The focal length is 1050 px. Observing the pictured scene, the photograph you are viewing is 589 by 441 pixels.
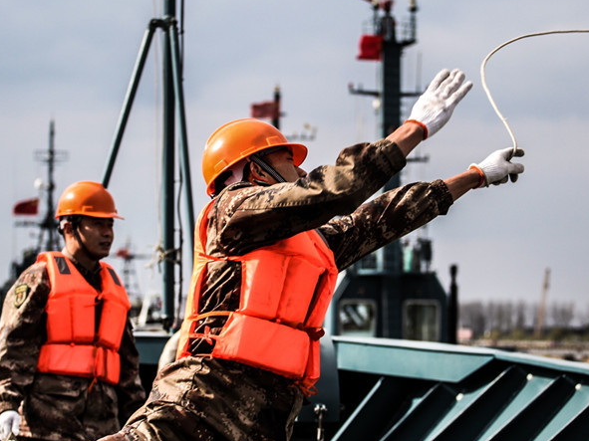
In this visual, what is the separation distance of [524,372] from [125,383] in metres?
2.29

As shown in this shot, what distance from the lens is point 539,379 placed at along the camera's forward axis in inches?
232

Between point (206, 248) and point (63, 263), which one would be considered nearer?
point (206, 248)

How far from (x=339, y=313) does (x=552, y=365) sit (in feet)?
85.2

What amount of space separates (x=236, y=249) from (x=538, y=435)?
295 cm

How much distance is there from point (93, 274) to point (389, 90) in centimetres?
3637

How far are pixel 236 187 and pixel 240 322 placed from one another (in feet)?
1.43

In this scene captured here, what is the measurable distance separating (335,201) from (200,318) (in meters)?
0.64

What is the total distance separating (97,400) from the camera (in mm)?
5166

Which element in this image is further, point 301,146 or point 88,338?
point 88,338

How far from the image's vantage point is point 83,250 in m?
5.38

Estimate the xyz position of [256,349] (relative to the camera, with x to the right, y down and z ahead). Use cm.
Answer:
(-11, 39, 319)

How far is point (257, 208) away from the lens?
306 cm

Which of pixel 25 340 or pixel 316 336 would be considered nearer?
pixel 316 336

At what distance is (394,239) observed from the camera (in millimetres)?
3563

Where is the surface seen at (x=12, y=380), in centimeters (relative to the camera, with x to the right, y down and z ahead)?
(-132, 75, 492)

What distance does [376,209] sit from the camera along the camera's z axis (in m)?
3.66

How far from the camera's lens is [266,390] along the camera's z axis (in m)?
3.24

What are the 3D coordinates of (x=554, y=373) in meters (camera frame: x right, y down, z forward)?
(1.41, 0.83, 5.71)

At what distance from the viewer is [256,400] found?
3219 mm

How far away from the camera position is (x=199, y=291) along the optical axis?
3353mm
